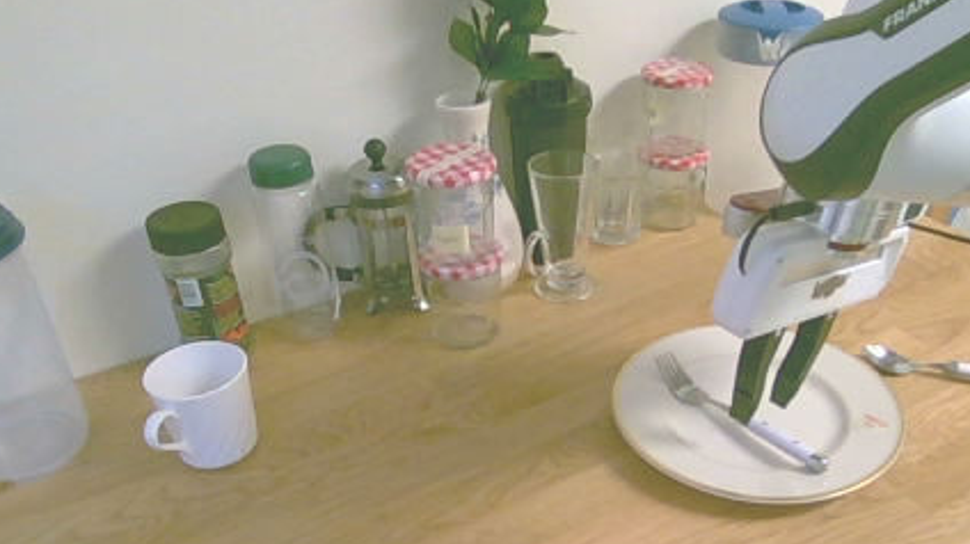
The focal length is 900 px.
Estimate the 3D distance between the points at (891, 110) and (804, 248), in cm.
18.1
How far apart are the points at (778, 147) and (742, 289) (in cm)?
13.0
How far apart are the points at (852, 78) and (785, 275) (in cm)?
19.0
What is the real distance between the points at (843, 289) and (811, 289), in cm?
4.8
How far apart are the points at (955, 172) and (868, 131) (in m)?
0.077
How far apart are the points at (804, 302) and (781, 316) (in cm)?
2.6
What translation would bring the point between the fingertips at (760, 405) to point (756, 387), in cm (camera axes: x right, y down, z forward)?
-1.4, -1.5, -4.2
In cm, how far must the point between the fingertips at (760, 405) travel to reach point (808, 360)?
5.5
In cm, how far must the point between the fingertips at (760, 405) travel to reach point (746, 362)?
6.1
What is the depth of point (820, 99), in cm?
48.5
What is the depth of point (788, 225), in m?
0.631
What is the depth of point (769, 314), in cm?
65.0
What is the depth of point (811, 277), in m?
0.663
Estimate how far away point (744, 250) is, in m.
0.613
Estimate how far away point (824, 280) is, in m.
0.677
